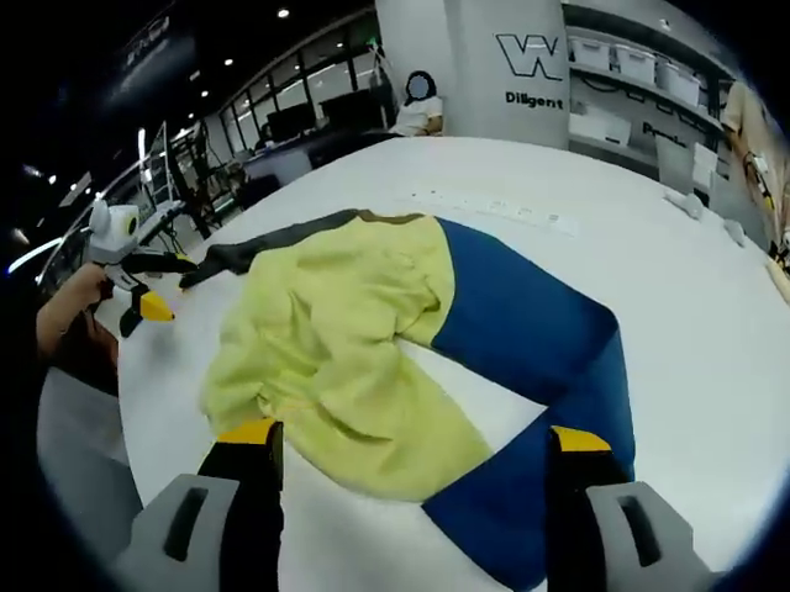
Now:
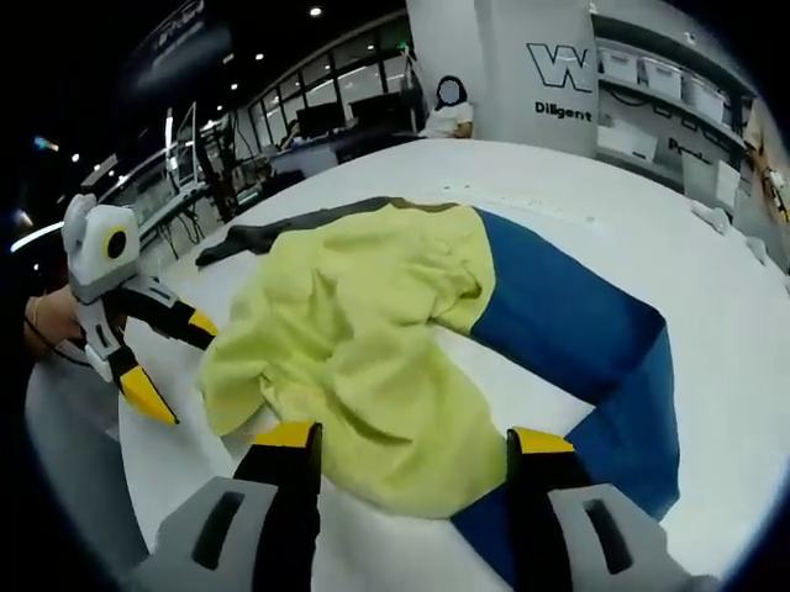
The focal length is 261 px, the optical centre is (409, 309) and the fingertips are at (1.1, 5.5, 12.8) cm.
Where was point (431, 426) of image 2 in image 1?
[407, 427]
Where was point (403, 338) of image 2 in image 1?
[373, 354]
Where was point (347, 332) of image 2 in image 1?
[326, 351]
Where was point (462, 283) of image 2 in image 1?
[422, 299]
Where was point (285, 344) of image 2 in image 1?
[275, 364]
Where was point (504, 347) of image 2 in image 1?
[461, 356]
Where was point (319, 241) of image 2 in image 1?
[292, 260]
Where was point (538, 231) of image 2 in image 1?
[501, 236]
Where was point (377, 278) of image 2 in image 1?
[347, 297]
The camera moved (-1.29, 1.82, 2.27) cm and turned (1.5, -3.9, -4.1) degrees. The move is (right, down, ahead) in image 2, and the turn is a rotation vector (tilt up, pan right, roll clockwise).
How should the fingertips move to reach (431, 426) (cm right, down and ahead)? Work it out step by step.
Match in image 1: (407, 427)
Lens distortion: too large to triangulate
Estimated depth ≈ 12.9 cm
Right of the camera ≈ 1.2 cm
Down from the camera ≈ 6.2 cm
Offset = (right, down, depth) − fingertips = (1.2, 6.2, 12.9) − (1.1, 5.5, 12.8) = (0.1, 0.7, 0.1) cm
Between the fingers? yes
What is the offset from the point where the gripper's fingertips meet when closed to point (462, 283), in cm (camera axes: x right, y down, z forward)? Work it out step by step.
Match in image 1: (422, 299)
Lens distortion: small
Without the rotation = (422, 299) rotated by (-1.5, 3.9, 4.1) degrees = (440, 307)
Shift in y = 307 − 283 = 24 px
Pixels from centre = 307 − 309 = -2 px
Depth = (focal length × move down − pixels from centre × move ahead) / shift = (261 × 1.82 − (-2) × 2.27) / 24 = (475.02 − (-4.54)) / 24 = 479.56 / 24 = 20.0 cm
Right of the camera = (x − centre x) × depth / focal length = (462 − 409) × 20.0 / 261 = 4.1 cm
Down from the camera = (y − centre y) × depth / focal length = (283 − 309) × 20.0 / 261 = -2.0 cm
Offset = (right, down, depth) − fingertips = (4.1, -2.0, 20.0) − (1.1, 5.5, 12.8) = (3.0, -7.5, 7.2) cm
Between the fingers? no
